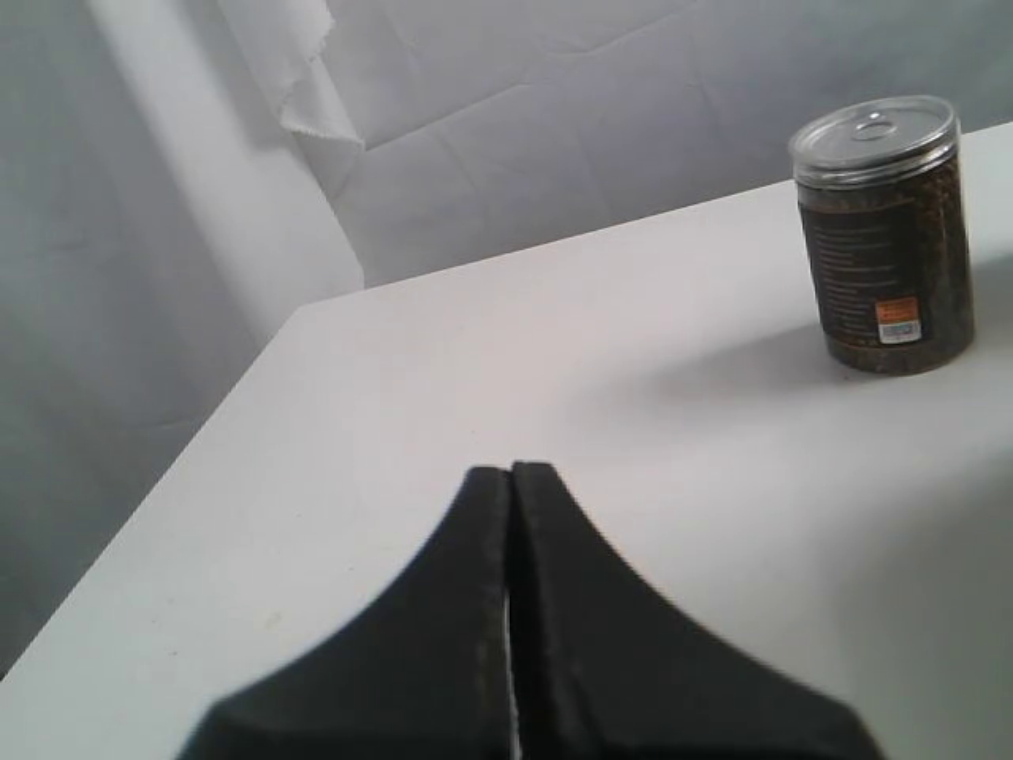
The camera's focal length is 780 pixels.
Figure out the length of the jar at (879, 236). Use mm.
134
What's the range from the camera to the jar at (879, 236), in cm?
35.1
